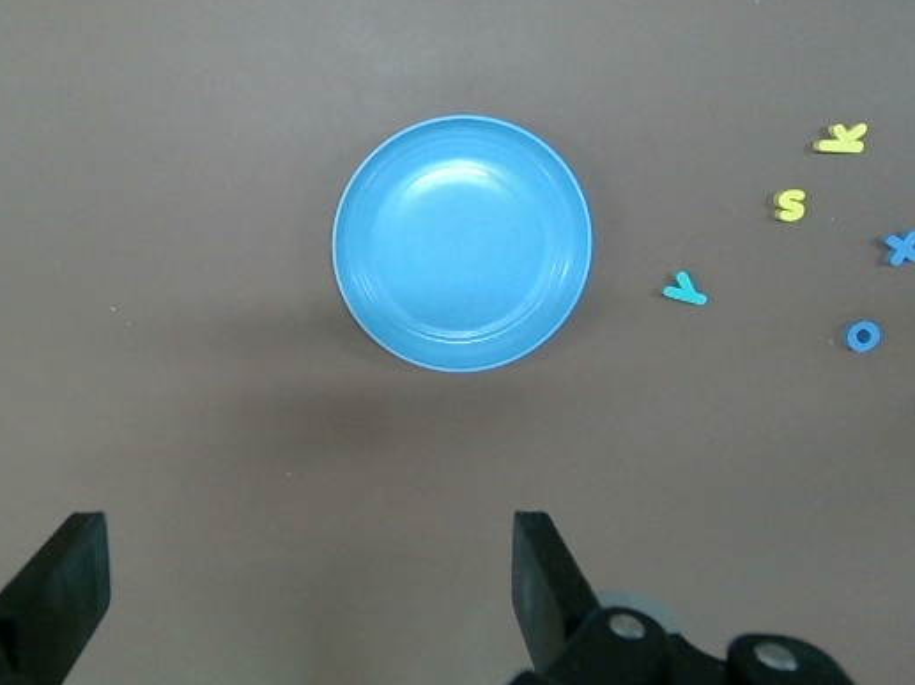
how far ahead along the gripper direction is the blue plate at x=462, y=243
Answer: About 0.383 meters.
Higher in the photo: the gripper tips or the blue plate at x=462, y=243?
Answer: The blue plate at x=462, y=243.
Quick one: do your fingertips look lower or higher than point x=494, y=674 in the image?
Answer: Higher.
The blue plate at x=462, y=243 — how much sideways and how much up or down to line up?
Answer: Right 0.094 meters / up 0.048 meters.
